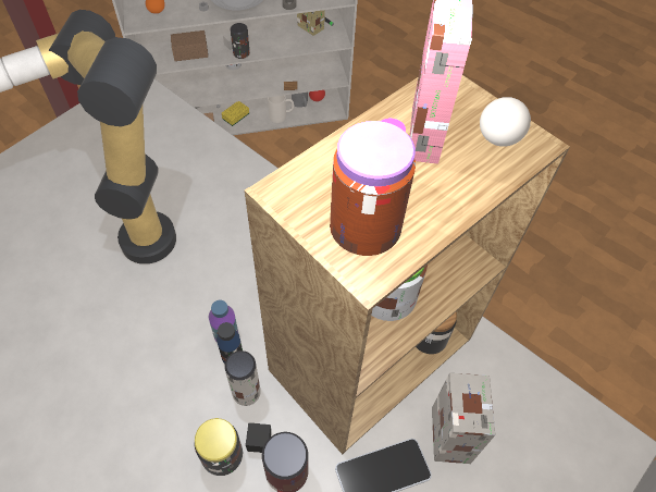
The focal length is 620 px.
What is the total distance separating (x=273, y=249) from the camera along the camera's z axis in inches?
29.46

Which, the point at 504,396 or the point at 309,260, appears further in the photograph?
the point at 504,396

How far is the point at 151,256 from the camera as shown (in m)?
1.260

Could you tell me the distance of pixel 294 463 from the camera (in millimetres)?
964

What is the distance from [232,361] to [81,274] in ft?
1.473

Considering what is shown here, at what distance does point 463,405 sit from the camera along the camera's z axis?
0.964 meters

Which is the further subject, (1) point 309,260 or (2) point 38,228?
(2) point 38,228

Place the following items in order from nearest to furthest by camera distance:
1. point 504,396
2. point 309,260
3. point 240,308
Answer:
point 309,260 → point 504,396 → point 240,308

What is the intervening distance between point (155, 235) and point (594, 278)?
67.96 inches

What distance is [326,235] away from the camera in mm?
678

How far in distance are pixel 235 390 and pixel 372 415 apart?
25.2cm

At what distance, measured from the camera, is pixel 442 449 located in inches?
40.12

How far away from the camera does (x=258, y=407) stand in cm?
112.3

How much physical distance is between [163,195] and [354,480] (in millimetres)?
741

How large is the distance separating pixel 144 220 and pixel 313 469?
56.9 centimetres

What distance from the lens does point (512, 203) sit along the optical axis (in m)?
0.882

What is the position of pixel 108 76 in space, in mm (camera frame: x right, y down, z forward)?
(-318, -245, 874)

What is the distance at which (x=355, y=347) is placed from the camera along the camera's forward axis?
0.722 m

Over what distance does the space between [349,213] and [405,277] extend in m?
0.098

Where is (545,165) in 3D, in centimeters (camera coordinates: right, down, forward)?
(25.5, -9.4, 74.1)

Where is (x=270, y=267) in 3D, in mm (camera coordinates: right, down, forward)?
(-75, 28, 797)

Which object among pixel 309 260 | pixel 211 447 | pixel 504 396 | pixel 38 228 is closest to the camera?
pixel 309 260

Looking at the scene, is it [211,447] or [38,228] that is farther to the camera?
[38,228]
